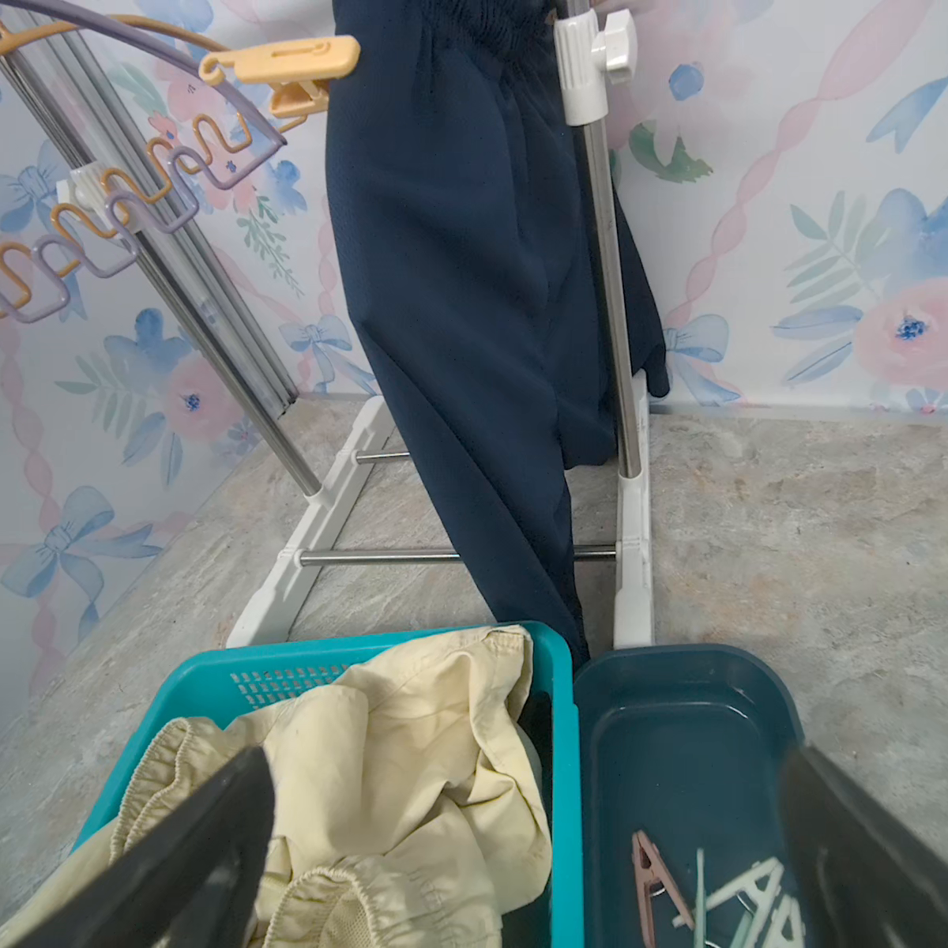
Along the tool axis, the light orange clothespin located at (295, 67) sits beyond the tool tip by 19 centimeters.
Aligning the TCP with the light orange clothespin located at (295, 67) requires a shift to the left.
